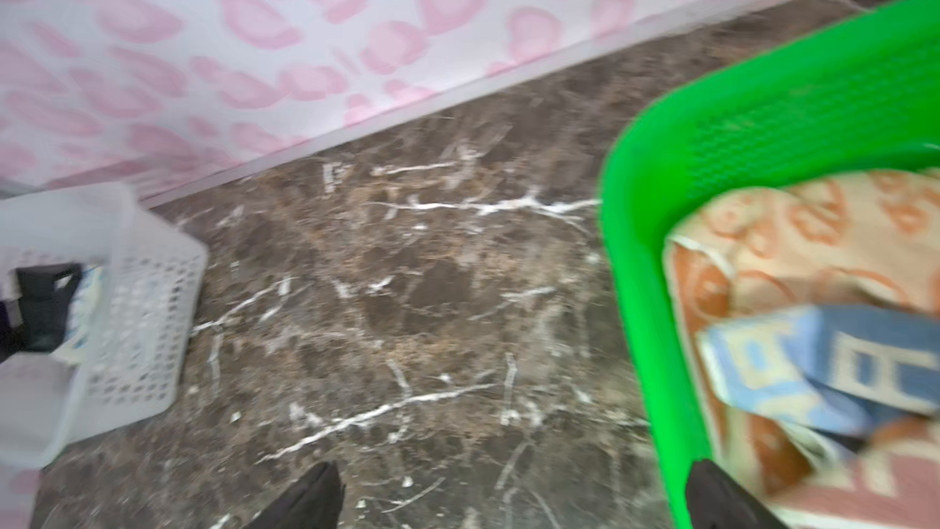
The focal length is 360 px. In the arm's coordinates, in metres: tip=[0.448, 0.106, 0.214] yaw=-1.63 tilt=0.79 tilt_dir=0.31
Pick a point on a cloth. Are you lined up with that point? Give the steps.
Cloth: at (897, 240)
Going straight down, the gripper lands at: (598, 413)
Gap right in the image ≈ 0.186 m
Gap up in the image ≈ 0.099 m
Image right, in the arm's axes = (cos(yaw), sin(yaw)) = (cos(-1.63), sin(-1.63)) = (-0.059, -0.998)
Image up, in the arm's axes = (-sin(yaw), cos(yaw)) = (0.998, -0.059)
Move = gap right * image right + gap up * image up = 0.186 * (-0.059, -0.998) + 0.099 * (0.998, -0.059) = (0.088, -0.191) m
New position = tip + move = (0.448, 0.106) + (0.088, -0.191) = (0.536, -0.085) m
Length of the move = sqrt(0.088^2 + (-0.191)^2) = 0.210 m
Lined up (within 0.02 m)? 0.210 >= 0.02, so no
